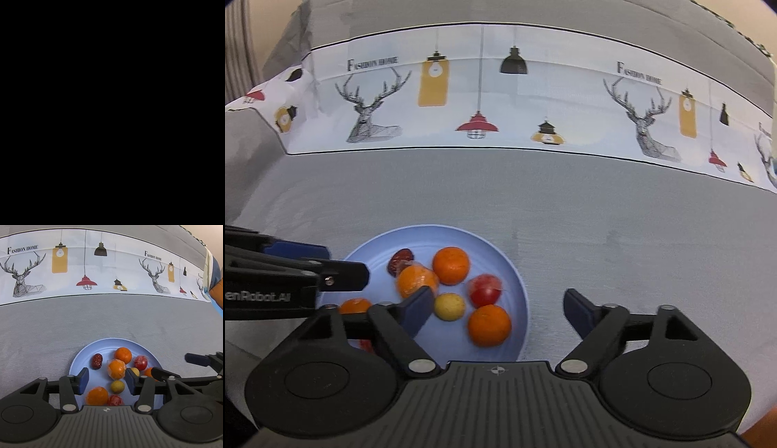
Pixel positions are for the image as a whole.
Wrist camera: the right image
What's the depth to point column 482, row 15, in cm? 41 cm
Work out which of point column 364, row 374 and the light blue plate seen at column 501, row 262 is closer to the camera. point column 364, row 374
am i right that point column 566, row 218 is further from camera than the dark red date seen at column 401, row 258 yep
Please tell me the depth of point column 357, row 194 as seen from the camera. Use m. 0.35 m
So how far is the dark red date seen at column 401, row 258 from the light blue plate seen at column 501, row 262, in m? 0.10 m
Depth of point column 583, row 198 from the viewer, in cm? 36 cm
